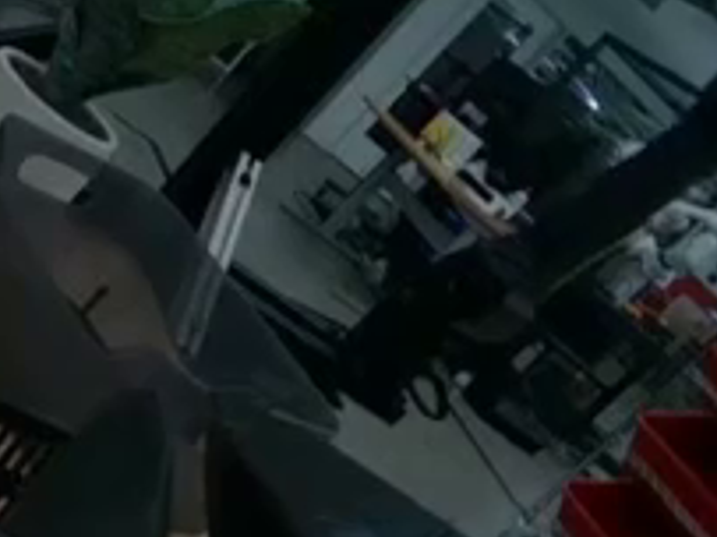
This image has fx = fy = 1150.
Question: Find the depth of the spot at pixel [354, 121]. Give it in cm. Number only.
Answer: 404.6

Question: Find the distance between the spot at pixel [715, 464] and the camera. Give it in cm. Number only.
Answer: 371.8

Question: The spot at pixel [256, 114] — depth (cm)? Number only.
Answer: 81.6

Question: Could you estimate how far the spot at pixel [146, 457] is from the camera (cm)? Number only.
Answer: 8.6

